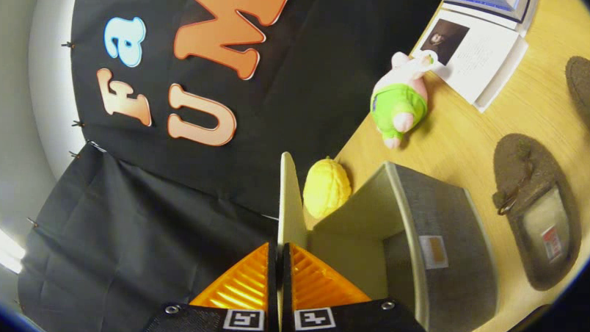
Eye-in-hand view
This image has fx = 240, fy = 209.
Operator: need distance the yellow knobbly ball at (326, 187) to point (143, 46)
I need it in mm. Number only.
Robot: 823
Operator: Checking: how far is the grey fabric box at (441, 237) from my camera right now? I need it in mm. Number only.
Robot: 196
Operator: Depth to the yellow knobbly ball at (326, 187), please. I need it in mm. Number only.
Robot: 631
